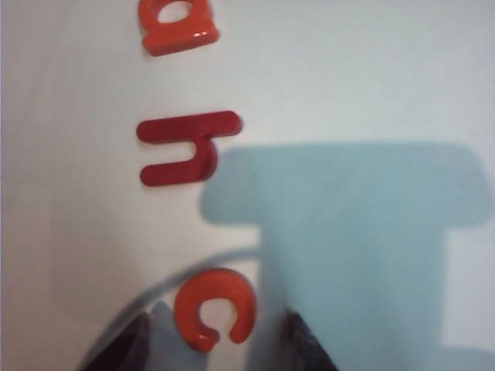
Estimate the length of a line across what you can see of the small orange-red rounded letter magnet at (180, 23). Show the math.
Actual span ≈ 2.1 cm
Edges: (145, 28), (212, 19)
Apparent span = sqrt((212 - 145)^2 + (28 - 19)^2) = 68 px
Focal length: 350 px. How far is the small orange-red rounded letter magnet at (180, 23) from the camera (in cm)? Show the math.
Distance from the camera = focal length * actual span / apparent span = 350 * 2.1 / 68 = 10.8 cm
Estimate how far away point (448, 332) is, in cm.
9.8
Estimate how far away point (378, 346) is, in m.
0.10
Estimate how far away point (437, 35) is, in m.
0.10
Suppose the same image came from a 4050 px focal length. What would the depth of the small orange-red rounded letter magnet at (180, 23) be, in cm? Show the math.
Distance from the camera = focal length * actual span / apparent span = 4050 * 2.1 / 68 = 125.1 cm
